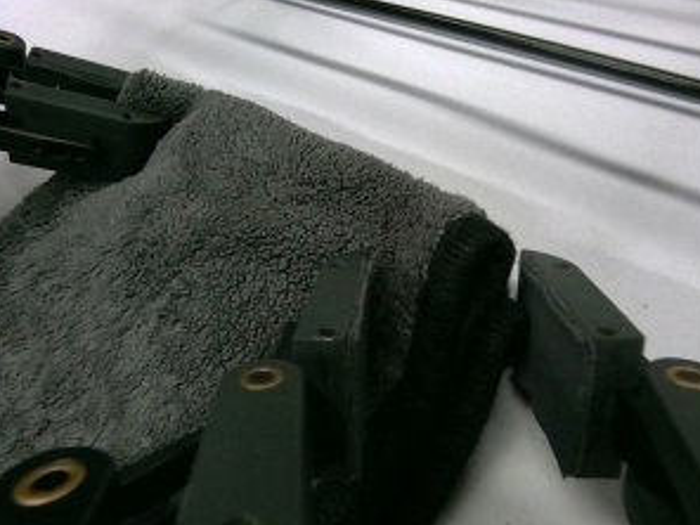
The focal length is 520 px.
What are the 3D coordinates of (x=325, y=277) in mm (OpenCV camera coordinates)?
(-4, 3, 85)

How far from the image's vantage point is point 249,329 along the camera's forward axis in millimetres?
96

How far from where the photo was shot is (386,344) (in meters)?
0.086

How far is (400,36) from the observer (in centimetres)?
16.5

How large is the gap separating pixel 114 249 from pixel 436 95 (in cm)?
9.5

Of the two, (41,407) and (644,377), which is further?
(41,407)

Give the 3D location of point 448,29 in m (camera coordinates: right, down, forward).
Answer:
(0.031, -0.073, 0.158)

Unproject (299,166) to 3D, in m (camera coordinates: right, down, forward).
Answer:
(-0.011, -0.021, 0.114)

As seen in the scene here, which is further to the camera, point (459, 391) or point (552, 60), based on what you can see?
point (552, 60)

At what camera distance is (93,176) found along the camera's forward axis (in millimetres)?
157

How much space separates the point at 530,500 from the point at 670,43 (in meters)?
0.117

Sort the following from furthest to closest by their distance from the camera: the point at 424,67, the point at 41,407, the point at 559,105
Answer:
1. the point at 424,67
2. the point at 559,105
3. the point at 41,407

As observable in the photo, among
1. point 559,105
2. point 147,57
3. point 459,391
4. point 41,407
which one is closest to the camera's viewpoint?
point 459,391

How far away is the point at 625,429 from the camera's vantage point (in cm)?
6.4

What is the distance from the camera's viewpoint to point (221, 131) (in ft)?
0.449

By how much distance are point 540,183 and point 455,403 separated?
0.064m

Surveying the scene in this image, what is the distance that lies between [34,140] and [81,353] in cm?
7.4

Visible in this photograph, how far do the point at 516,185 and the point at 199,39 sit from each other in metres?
0.149

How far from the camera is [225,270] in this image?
10.3 centimetres

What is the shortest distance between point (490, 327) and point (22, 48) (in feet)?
0.534

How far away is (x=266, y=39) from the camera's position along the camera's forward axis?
0.193 meters

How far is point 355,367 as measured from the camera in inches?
2.68

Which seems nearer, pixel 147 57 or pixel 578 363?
pixel 578 363
